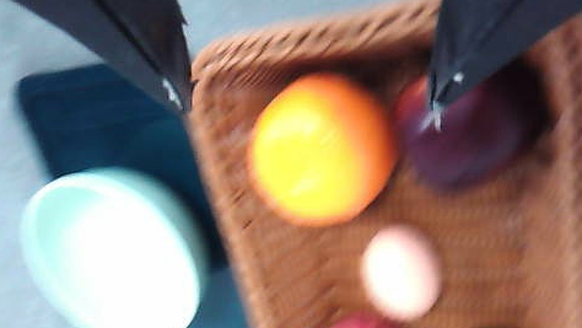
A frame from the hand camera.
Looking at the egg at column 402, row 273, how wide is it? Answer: approximately 4.6 cm
